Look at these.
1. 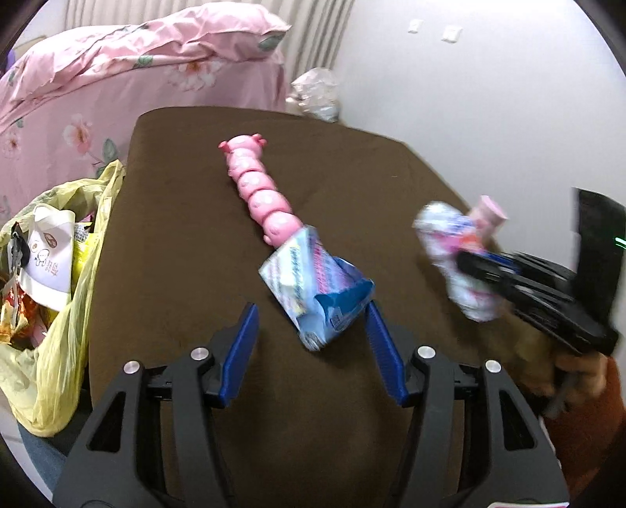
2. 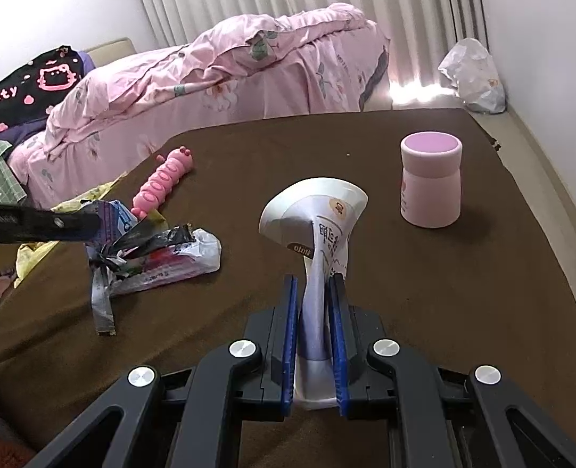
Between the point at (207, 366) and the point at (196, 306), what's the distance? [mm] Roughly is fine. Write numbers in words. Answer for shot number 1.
sixty-nine millimetres
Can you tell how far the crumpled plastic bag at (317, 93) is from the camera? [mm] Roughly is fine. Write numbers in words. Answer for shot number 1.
one thousand five hundred fifteen millimetres
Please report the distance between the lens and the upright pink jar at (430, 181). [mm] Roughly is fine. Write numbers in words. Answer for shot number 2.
two hundred twenty-six millimetres
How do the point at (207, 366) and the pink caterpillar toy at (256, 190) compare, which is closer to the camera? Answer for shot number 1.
the point at (207, 366)
